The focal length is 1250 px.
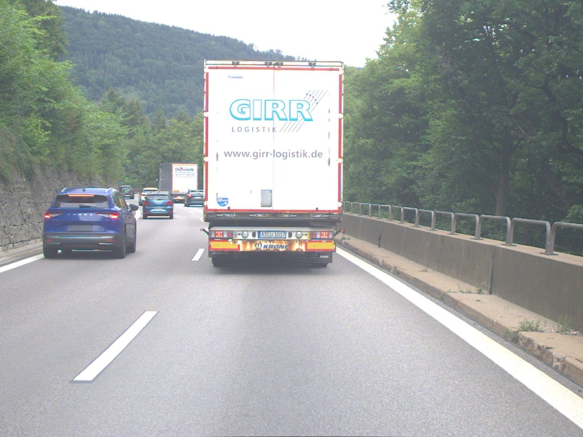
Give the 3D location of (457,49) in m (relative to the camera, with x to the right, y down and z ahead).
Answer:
(5.68, -5.73, 42.52)

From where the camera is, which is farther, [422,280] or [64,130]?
[64,130]

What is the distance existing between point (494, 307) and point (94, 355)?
6.11 m

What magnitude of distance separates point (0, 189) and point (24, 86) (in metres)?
5.85

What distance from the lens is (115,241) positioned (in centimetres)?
2698

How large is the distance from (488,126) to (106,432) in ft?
120

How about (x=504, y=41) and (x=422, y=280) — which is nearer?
(x=422, y=280)

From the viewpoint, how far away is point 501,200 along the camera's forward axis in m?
51.2

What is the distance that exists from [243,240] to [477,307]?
731 cm

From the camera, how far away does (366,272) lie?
80.0 feet

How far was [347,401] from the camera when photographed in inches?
370

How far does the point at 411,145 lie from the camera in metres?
61.5

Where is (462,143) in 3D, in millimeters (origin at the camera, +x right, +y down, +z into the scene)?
(6754, -2942, 49346)

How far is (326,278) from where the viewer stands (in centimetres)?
2268

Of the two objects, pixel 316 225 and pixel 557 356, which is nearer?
pixel 557 356

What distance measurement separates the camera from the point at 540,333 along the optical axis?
1271cm

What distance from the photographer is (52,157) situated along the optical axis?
3905 centimetres

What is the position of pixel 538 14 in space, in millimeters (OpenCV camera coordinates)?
(7491, -6133, 37769)

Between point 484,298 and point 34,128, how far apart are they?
2193 centimetres

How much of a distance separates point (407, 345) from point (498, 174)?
34.7m

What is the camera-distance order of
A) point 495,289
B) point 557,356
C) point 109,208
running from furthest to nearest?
point 109,208
point 495,289
point 557,356

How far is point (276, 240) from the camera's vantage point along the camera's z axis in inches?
882

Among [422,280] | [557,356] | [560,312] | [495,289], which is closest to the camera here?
[557,356]
